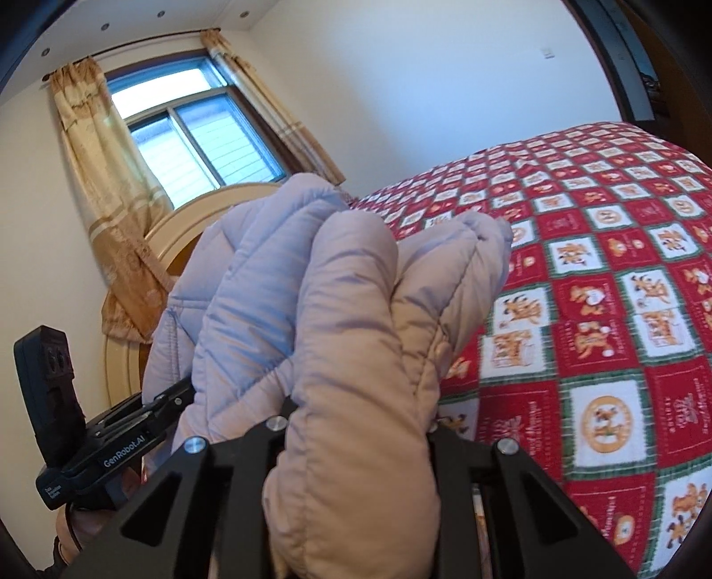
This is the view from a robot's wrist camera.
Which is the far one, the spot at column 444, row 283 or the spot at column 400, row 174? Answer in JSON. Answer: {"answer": "spot at column 400, row 174"}
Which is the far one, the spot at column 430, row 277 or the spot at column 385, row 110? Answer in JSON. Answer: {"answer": "spot at column 385, row 110"}
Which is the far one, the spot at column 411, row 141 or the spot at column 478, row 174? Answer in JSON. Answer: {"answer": "spot at column 411, row 141"}
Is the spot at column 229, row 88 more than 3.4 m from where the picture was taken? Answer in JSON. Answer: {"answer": false}
